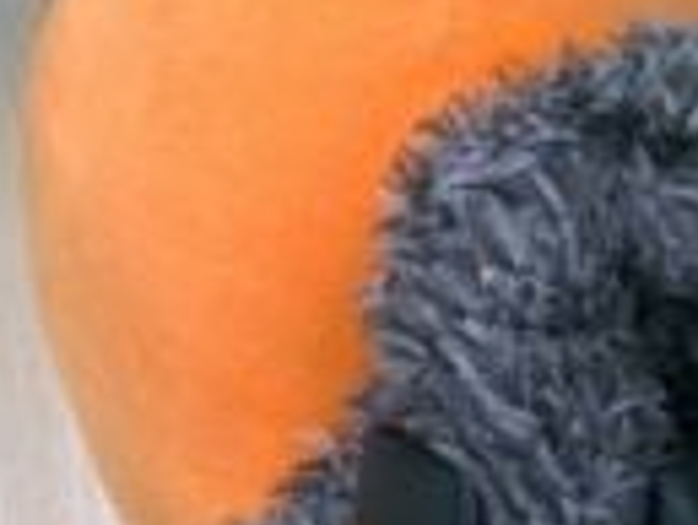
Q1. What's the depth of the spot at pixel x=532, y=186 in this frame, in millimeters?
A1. 89

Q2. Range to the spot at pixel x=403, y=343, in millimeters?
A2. 91

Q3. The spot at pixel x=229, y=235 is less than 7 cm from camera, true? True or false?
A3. false

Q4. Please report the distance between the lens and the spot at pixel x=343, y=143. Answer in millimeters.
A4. 114

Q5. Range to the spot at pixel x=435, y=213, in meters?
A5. 0.09

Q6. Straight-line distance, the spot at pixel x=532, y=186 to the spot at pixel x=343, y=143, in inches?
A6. 1

